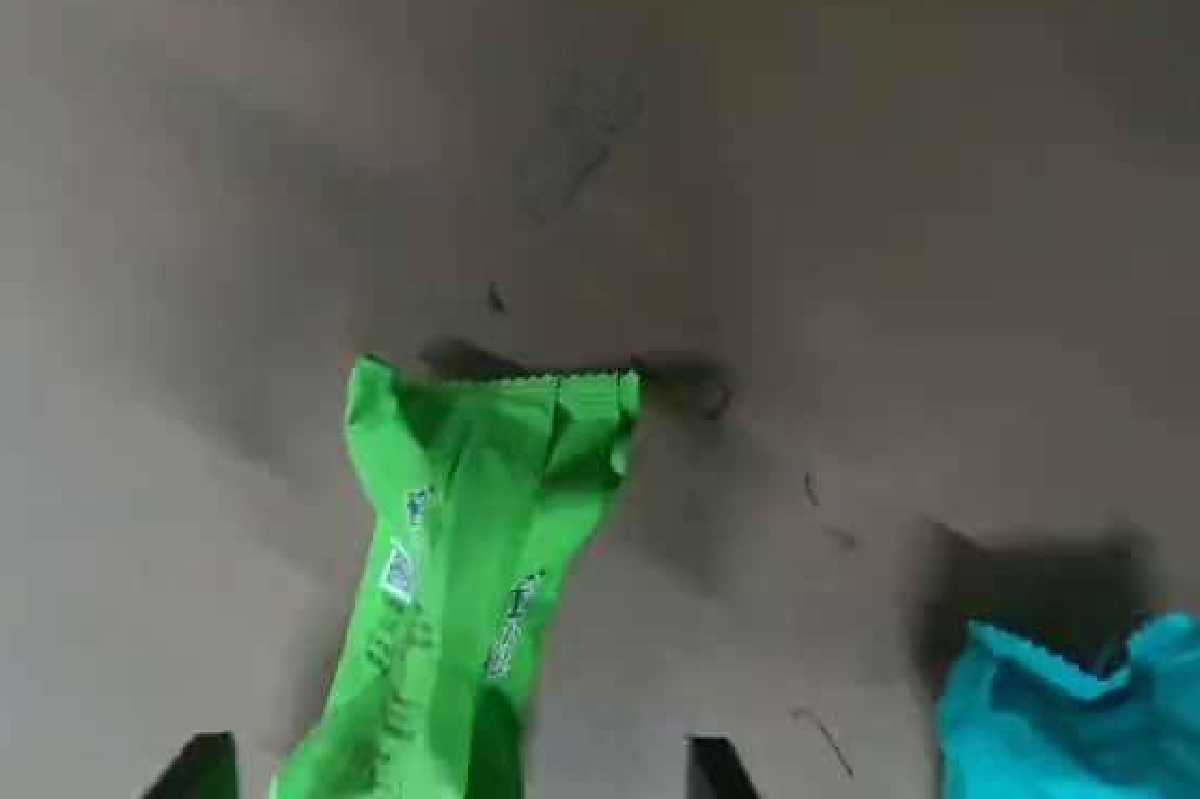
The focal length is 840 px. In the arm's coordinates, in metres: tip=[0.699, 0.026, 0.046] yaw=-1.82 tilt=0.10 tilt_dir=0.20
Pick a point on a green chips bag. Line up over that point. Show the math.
Green chips bag: pixel (490, 477)
Where the gripper would land: (467, 750)
Error right in the image ~ 0.005 m
Error up in the image ~ 0.051 m
Image right, in the arm's axes = (cos(yaw), sin(yaw)) = (cos(-1.82), sin(-1.82)) = (-0.247, -0.969)
Image up, in the arm's axes = (-sin(yaw), cos(yaw)) = (0.969, -0.247)
Move = error right * image right + error up * image up = 0.005 * (-0.247, -0.969) + 0.051 * (0.969, -0.247) = (0.048, -0.017) m
Goal = tip + move = (0.699, 0.026) + (0.048, -0.017) = (0.747, 0.009) m
Length of the move = sqrt(0.048**2 + (-0.017)**2) = 0.051 m
Lined up already (within 0.02 m)? 0.051 >= 0.02, so no
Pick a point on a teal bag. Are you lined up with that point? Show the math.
Teal bag: pixel (1067, 765)
Where the gripper would land: (467, 750)
Error right in the image ~ 0.115 m
Error up in the image ~ -0.007 m
Image right, in the arm's axes = (cos(yaw), sin(yaw)) = (cos(-1.82), sin(-1.82)) = (-0.247, -0.969)
Image up, in the arm's axes = (-sin(yaw), cos(yaw)) = (0.969, -0.247)
Move = error right * image right + error up * image up = 0.115 * (-0.247, -0.969) + (-0.007) * (0.969, -0.247) = (-0.035, -0.110) m
Goal = tip + move = (0.699, 0.026) + (-0.035, -0.110) = (0.664, -0.084) m
Length of the move = sqrt((-0.035)**2 + (-0.110)**2) = 0.115 m
Lined up (within 0.02 m)? 0.115 >= 0.02, so no
